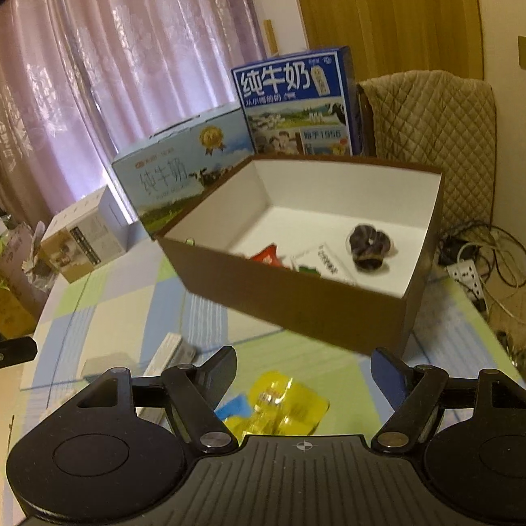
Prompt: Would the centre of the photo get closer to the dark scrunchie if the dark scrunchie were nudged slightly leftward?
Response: Yes.

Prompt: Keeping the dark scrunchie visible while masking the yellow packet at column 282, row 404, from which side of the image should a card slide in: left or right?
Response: Left.

